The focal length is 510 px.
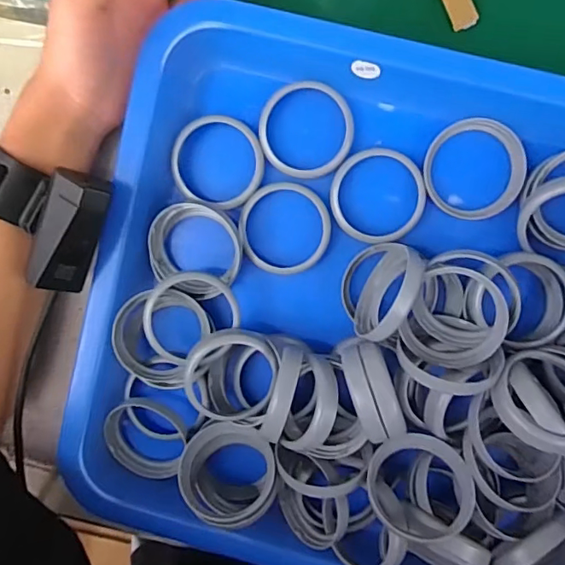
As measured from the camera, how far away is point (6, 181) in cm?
28.8

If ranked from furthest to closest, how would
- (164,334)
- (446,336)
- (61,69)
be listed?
(164,334), (446,336), (61,69)

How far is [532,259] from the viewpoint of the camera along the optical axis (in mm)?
307

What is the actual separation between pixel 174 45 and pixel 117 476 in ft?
0.90

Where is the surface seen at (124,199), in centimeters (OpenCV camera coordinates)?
(-9.4, -5.0, 30.5)

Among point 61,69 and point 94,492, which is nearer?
point 61,69

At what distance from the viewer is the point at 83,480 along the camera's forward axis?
1.061ft

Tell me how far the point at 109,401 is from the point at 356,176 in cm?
21.6

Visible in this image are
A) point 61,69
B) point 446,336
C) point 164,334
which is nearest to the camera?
point 61,69

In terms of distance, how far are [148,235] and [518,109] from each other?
241 mm

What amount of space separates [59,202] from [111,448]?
0.555 ft

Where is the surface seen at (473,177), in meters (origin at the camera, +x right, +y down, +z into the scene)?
(0.120, -0.066, 0.322)

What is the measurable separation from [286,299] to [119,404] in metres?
0.13

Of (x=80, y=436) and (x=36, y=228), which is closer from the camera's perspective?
(x=36, y=228)

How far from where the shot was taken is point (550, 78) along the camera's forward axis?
306 millimetres

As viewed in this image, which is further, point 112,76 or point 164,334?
point 164,334

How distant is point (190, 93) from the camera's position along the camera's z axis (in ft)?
1.07

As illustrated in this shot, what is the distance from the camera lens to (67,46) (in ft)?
0.89

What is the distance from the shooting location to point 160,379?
328 mm

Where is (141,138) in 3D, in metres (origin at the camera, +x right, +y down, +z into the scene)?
(-0.083, -0.085, 0.301)

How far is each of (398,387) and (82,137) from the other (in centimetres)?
24.2

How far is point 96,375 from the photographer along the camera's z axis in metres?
0.32

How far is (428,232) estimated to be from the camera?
32.1 centimetres
